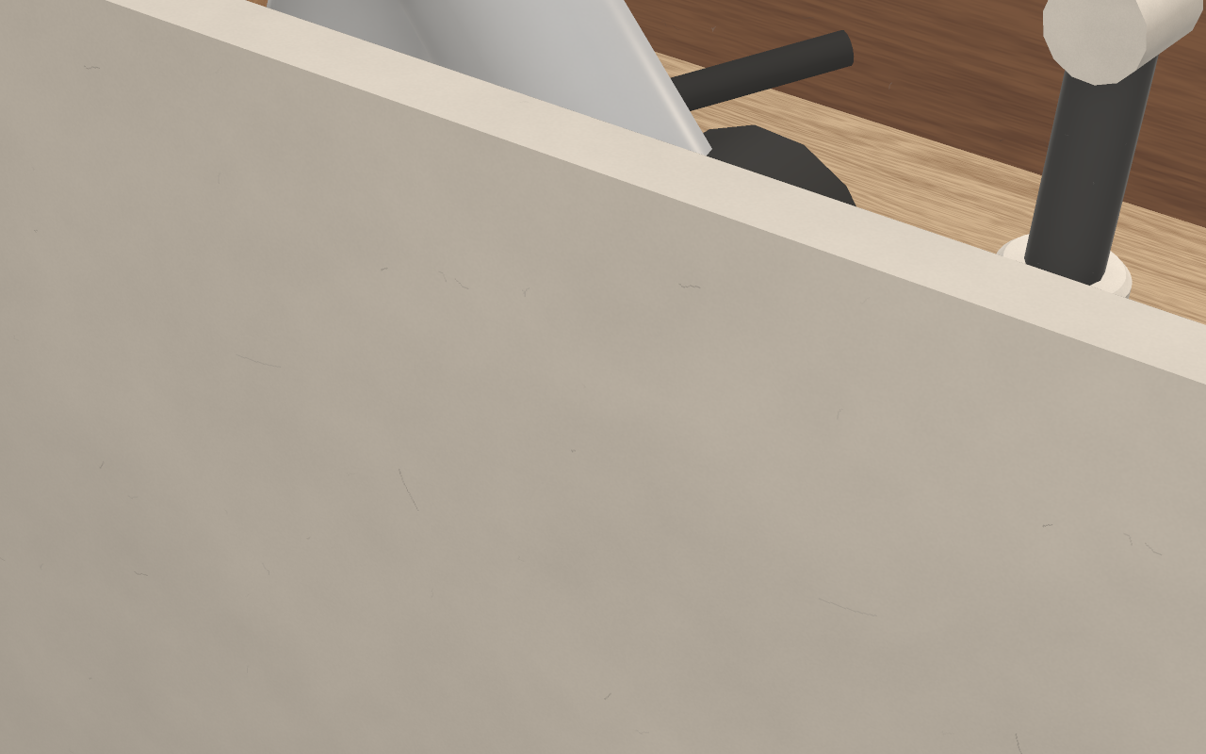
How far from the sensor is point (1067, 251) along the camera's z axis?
107.0 centimetres

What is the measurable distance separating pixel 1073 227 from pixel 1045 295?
2.188ft

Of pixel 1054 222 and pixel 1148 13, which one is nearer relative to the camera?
pixel 1148 13

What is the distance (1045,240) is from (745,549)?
639 millimetres

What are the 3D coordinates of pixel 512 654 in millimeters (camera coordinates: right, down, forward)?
(-24, 73, 539)

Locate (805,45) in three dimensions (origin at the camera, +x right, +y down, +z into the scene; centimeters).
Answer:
(11.9, -19.5, 120.8)

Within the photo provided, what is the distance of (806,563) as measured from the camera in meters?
0.47

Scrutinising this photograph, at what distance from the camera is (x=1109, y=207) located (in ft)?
3.46

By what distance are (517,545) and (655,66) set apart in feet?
0.50

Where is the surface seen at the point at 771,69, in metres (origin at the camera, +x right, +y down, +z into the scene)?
(0.098, -0.180, 1.202)

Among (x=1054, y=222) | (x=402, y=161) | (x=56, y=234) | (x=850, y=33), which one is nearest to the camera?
(x=402, y=161)

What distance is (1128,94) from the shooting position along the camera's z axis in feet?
3.33

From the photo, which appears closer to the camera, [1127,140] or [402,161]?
[402,161]

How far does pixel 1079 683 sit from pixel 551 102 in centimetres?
22.2

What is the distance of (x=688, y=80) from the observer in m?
1.20

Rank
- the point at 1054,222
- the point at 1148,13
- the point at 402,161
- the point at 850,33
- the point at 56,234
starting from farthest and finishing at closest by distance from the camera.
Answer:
the point at 850,33 → the point at 1054,222 → the point at 1148,13 → the point at 56,234 → the point at 402,161

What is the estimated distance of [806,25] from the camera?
5.329 ft

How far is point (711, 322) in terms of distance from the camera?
0.45 meters

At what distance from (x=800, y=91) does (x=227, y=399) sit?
45.90 inches

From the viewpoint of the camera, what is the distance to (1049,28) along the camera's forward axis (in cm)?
100.6

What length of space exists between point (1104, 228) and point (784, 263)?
2.209 feet

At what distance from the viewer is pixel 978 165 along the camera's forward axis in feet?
4.10
